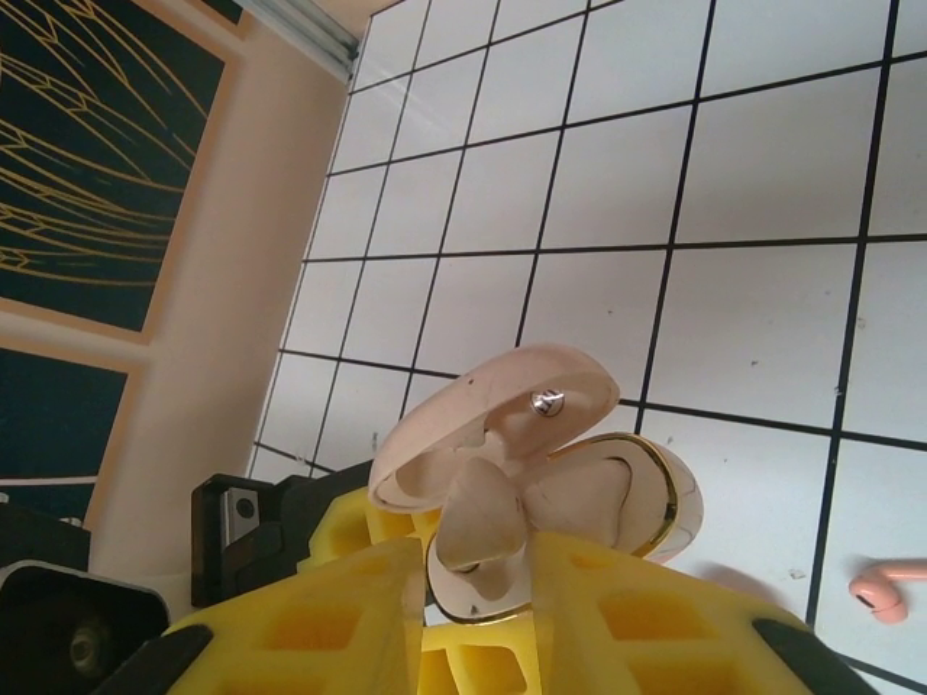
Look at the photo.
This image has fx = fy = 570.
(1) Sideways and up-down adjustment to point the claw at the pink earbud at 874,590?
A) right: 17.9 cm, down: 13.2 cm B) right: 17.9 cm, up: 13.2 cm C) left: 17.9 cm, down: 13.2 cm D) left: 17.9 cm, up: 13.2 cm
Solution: A)
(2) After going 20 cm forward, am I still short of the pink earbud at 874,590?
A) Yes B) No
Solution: B)
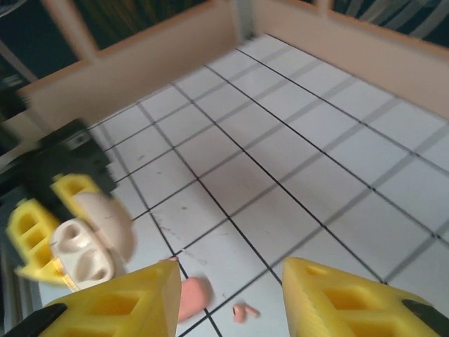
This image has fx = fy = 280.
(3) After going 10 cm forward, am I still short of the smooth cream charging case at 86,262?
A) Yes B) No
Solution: B)
